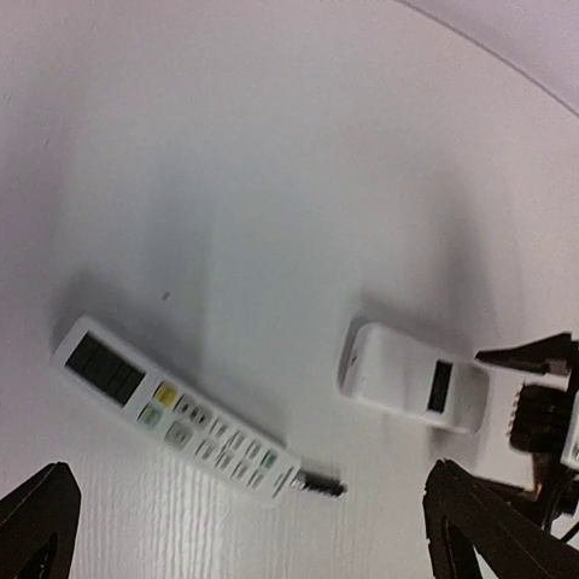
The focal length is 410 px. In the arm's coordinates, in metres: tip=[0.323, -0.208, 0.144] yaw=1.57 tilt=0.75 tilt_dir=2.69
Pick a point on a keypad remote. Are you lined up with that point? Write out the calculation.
Keypad remote: pixel (177, 411)
Going straight down, the gripper lands at: (164, 430)
Gap right in the image ≈ 0.007 m
Gap up in the image ≈ 0.010 m
Image right, in the arm's axes = (cos(yaw), sin(yaw)) = (cos(1.57), sin(1.57)) = (0.001, 1.000)
Image up, in the arm's axes = (-sin(yaw), cos(yaw)) = (-1.000, 0.001)
Move = gap right × image right + gap up × image up = 0.007 × (0.001, 1.000) + 0.010 × (-1.000, 0.001) = (-0.010, 0.007) m
Target = tip + move = (0.323, -0.208) + (-0.010, 0.007) = (0.313, -0.201) m
Distance to move = √((-0.010)² + 0.007²) = 0.012 m
Lined up (within 0.02 m)? 0.012 < 0.02, so yes
